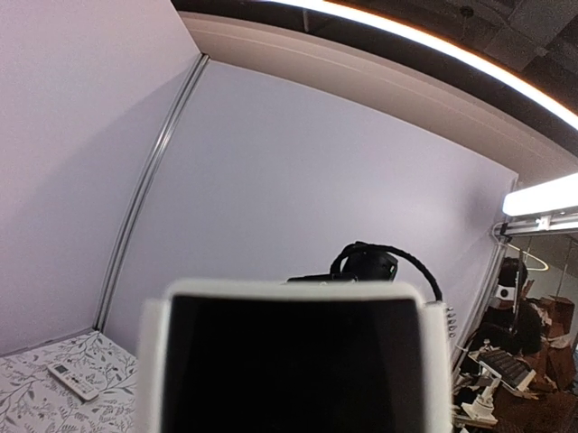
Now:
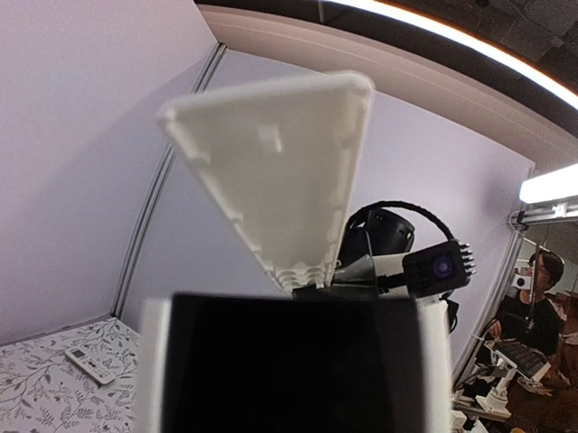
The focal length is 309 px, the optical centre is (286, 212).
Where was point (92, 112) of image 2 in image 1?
[73, 124]
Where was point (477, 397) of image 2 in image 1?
[463, 404]
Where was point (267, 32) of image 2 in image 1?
[252, 41]
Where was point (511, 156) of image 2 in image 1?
[494, 168]
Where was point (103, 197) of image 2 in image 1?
[84, 210]
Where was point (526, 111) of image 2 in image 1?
[510, 120]
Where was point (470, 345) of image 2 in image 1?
[454, 356]
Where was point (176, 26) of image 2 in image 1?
[159, 37]
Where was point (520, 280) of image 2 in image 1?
[504, 292]
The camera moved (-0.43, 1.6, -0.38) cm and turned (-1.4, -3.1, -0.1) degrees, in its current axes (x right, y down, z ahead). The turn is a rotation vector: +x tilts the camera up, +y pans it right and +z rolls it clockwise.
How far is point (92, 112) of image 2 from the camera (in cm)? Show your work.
In image 1: (73, 124)
Lens distortion: too large to triangulate
Depth by eye ≈ 54.9 cm
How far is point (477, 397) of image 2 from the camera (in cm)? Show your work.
In image 1: (463, 404)
Lens distortion: too large to triangulate
Depth by eye ≈ 107.1 cm
